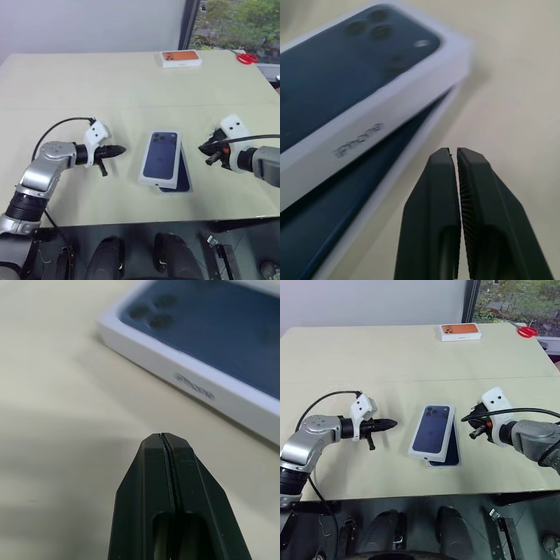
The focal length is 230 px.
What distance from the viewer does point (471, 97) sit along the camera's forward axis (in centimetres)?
16.6

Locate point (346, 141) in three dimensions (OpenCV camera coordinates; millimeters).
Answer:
(-37, 1, 119)

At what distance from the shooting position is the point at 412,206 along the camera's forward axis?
6.5 centimetres

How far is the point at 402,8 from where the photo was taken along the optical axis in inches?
5.94

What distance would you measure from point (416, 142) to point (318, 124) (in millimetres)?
60

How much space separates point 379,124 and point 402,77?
0.094 feet

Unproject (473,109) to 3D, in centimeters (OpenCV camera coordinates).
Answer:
(3.8, -2.2, 16.3)

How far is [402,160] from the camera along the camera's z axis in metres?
0.145

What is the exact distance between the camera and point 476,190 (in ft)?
0.213

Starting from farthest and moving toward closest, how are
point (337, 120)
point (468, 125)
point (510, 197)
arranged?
point (468, 125), point (337, 120), point (510, 197)

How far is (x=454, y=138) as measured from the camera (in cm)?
15.5

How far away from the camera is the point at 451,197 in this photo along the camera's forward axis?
2.51 inches

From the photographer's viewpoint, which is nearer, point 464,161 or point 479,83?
point 464,161

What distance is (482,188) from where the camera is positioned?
66mm

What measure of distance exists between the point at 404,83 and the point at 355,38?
0.048 m

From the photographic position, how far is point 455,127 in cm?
15.8

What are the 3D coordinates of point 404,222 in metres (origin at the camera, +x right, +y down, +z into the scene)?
(-0.004, 0.022, 0.062)

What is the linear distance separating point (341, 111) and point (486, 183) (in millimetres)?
81

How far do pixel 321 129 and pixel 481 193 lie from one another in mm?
83

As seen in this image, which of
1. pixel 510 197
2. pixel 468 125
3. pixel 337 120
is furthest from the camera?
pixel 468 125

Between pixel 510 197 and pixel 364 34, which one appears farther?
pixel 364 34

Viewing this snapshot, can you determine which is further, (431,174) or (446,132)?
(446,132)

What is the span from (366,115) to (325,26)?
0.253 feet
